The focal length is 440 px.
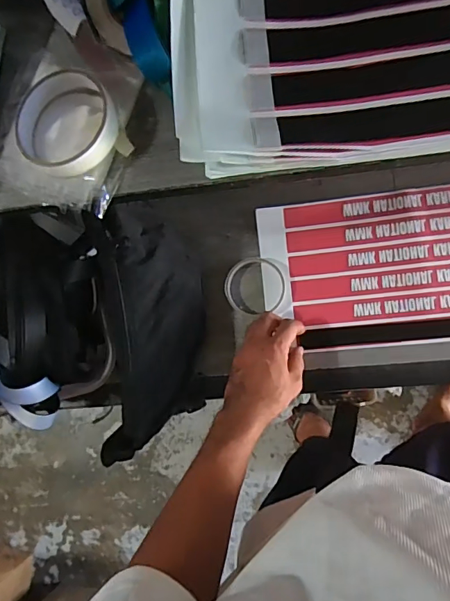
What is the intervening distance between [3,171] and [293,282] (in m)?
0.392

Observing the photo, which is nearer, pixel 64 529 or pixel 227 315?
pixel 227 315

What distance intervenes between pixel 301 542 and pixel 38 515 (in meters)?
1.513

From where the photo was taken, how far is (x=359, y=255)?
0.615m

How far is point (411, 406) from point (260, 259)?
3.061 ft

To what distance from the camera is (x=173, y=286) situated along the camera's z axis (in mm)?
569

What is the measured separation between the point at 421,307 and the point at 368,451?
33.73 inches

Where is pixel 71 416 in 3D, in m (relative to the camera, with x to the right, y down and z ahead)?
(-0.524, 0.395, 1.502)

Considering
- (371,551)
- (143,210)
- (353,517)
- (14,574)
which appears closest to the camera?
(371,551)

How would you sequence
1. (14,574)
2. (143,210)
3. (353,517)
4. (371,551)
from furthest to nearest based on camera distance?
(14,574) > (143,210) > (353,517) > (371,551)

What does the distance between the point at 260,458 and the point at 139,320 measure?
99.0 centimetres

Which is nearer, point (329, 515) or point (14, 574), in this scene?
point (329, 515)

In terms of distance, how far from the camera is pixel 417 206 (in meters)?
0.602

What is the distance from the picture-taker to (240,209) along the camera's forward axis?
69.5 cm

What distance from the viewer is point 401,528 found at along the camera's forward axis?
1.065 feet

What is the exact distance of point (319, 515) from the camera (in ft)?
1.170

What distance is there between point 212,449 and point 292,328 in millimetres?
183

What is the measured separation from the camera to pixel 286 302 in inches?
24.48

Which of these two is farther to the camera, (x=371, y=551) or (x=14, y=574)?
(x=14, y=574)

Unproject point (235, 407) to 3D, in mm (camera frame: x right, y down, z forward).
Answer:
(12, 127, 522)

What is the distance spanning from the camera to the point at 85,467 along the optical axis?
151.8cm

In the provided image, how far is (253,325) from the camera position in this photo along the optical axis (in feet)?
1.919

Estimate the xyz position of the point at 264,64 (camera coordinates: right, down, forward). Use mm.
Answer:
(29, -177, 330)
